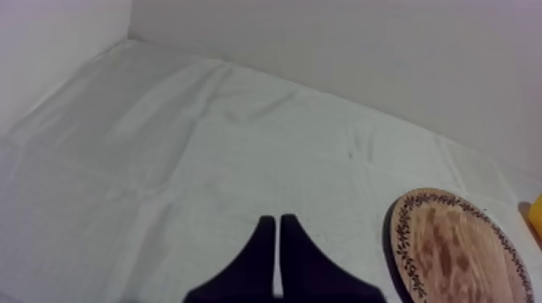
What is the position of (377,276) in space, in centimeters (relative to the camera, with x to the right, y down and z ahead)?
(12.4, 14.2, 32.9)

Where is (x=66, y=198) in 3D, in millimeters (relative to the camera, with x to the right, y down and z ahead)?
(-232, 51, 297)

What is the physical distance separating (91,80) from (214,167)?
0.292 meters

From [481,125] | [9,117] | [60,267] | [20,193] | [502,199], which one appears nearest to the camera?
[60,267]

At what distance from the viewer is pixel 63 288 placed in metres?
0.223

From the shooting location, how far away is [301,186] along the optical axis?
0.423m

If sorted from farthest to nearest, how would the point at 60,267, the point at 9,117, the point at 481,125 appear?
1. the point at 481,125
2. the point at 9,117
3. the point at 60,267

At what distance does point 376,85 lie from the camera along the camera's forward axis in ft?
2.173

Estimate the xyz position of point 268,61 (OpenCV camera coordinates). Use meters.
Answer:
(-0.004, -0.201, 0.660)

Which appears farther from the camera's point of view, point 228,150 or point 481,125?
point 481,125

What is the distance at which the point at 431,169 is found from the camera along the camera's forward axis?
0.563 meters

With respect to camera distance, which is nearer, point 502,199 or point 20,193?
point 20,193

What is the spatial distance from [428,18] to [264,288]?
0.678 metres

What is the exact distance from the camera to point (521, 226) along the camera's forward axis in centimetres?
50.4

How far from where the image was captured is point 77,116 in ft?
1.321

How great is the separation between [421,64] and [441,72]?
0.056 meters

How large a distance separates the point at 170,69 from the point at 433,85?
0.577m

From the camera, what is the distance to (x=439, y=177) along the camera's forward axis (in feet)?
1.803

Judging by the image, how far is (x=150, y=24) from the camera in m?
0.630

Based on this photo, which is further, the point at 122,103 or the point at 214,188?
the point at 122,103

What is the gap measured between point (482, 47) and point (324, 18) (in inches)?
14.94

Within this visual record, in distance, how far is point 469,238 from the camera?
0.415 metres

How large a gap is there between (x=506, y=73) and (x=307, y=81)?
50.9 cm
